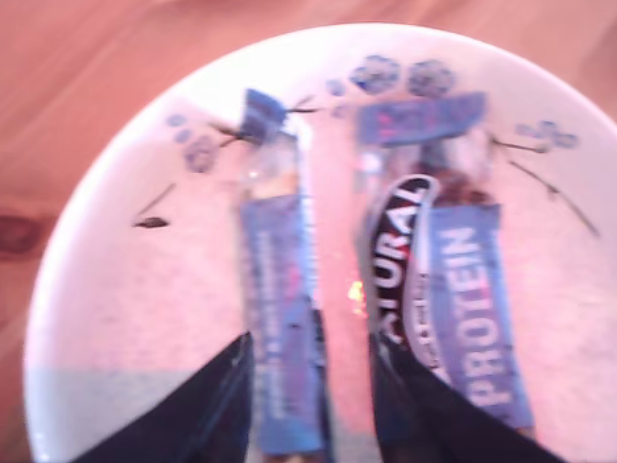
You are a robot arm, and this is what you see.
What is the depth separation between the surface at [516, 401] and the surface at [21, 32], the farther of the two? I need it in metres. -> Roughly 0.051 meters farther from the camera.
Depth of the surface at [237, 75] from the viewer? I need it in metres. -> It's roughly 0.187 meters from the lens.
Calculate the distance from the surface at [591, 400] to the surface at [369, 433]. I need it in metres. -> They're about 0.070 meters apart.
I'd like the distance from the camera to the surface at [591, 400]. I need it in metres. -> Estimated at 0.192 meters.
What's the 3D distance the surface at [237, 75] to the surface at [21, 32]? I need it in metres. -> They're about 0.099 meters apart.
I want to know how far the surface at [582, 445] is from the camera. I need it in metres. -> It's about 0.189 meters away.
What distance separates the surface at [133, 232] from the camera? I need it in metres. -> The surface at [133, 232] sits about 0.192 meters away.
What's the camera depth reading for the surface at [369, 433]? I need it in metres. -> That's 0.192 meters.
